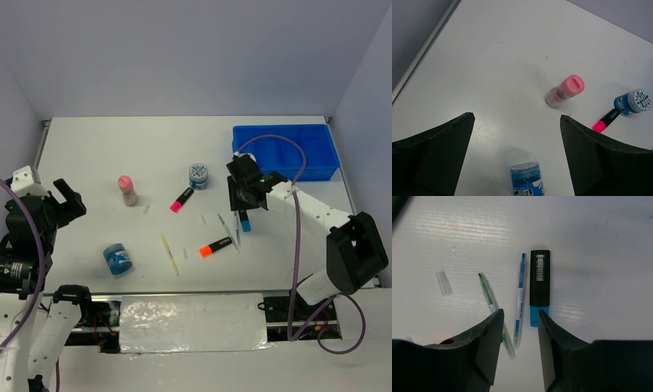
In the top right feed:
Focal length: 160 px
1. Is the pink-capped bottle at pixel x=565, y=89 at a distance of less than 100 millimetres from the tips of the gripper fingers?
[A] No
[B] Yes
[A] No
